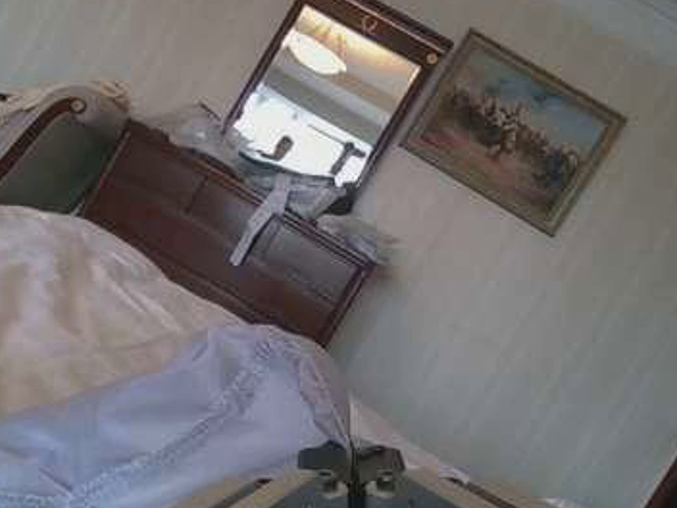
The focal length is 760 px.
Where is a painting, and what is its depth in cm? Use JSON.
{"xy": [522, 137], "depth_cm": 338.9}
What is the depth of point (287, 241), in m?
3.022
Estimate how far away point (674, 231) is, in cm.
333.1
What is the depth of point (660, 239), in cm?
333.8
